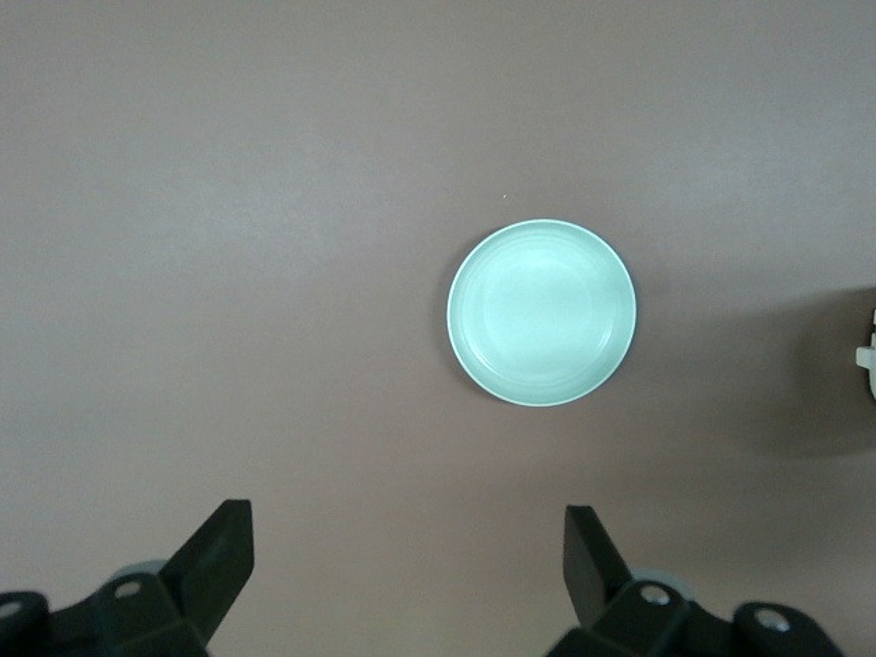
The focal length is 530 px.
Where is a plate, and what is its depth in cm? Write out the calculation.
Position in the image: (542, 294)
Opposite edges: (474, 380), (608, 246)
Span in the image = √((608 - 474)² + (380 - 246)²) = 190 px
Actual span ≈ 18.6 cm
Distance = focal length · actual span / span in the image = 530 · 18.6 / 190 = 51.9 cm
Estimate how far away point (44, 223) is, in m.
0.548
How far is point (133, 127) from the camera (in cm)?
53.1
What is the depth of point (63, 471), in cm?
58.5
